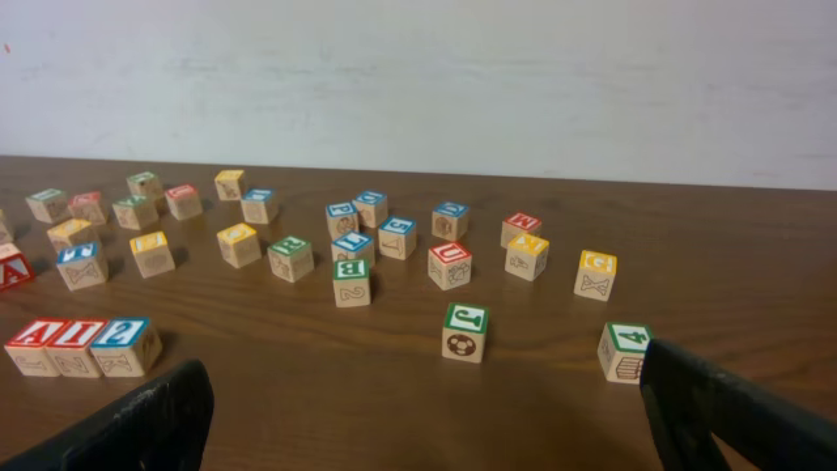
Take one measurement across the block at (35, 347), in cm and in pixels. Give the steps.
Physical size ≈ 4.0 cm
Opposite edges: (29, 376), (41, 320)
Size in the image = sqrt((41 - 29)^2 + (376 - 320)^2) = 57 px
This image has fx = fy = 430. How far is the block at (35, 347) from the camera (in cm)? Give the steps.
Distance = focal length * physical size / size in the image = 430 * 4.0 / 57 = 30.2 cm
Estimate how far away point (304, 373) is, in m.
0.310
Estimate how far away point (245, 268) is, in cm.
42.2
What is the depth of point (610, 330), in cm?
30.5
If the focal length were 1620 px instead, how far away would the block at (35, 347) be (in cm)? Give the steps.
Distance = focal length * physical size / size in the image = 1620 * 4.0 / 57 = 113.7 cm
